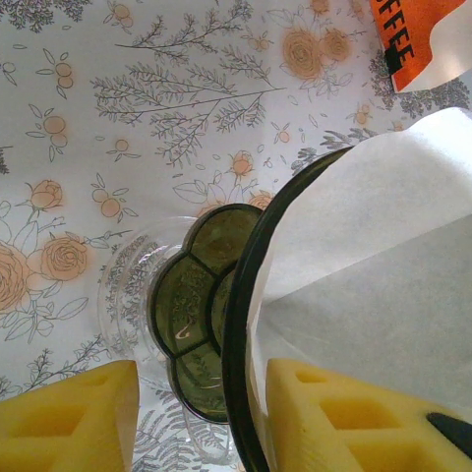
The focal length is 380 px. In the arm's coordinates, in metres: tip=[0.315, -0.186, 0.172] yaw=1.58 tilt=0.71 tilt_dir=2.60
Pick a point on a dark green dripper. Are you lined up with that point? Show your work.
Dark green dripper: at (190, 295)
Spot straight below the gripper: (202, 376)
Offset right in the picture ≈ 0.020 m (measured in the arm's xy plane; from this camera angle, the point appears left of the landing spot)
Offset up in the picture ≈ 0.019 m
Picture right, in the arm's axes = (cos(yaw), sin(yaw)) = (cos(1.58), sin(1.58)) = (-0.009, 1.000)
Picture up, in the arm's axes = (-sin(yaw), cos(yaw)) = (-1.000, -0.009)
Move = offset right × picture right + offset up × picture up = 0.020 × (-0.009, 1.000) + 0.019 × (-1.000, -0.009) = (-0.019, 0.020) m
Goal = tip + move = (0.315, -0.186) + (-0.019, 0.020) = (0.296, -0.166) m
Length of the move = √((-0.019)² + 0.020²) = 0.028 m
Lined up (within 0.02 m)? 0.028 ≥ 0.02, so no
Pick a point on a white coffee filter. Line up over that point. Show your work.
White coffee filter: at (388, 265)
Spot straight below the gripper: (202, 376)
Offset right in the picture ≈ 0.074 m
Offset up in the picture ≈ 0.028 m
Picture right, in the arm's axes = (cos(yaw), sin(yaw)) = (cos(1.58), sin(1.58)) = (-0.009, 1.000)
Picture up, in the arm's axes = (-sin(yaw), cos(yaw)) = (-1.000, -0.009)
Move = offset right × picture right + offset up × picture up = 0.074 × (-0.009, 1.000) + 0.028 × (-1.000, -0.009) = (-0.029, 0.074) m
Goal = tip + move = (0.315, -0.186) + (-0.029, 0.074) = (0.286, -0.112) m
Length of the move = √((-0.029)² + 0.074²) = 0.079 m
Lined up to begin with (within 0.02 m)? 0.079 ≥ 0.02, so no
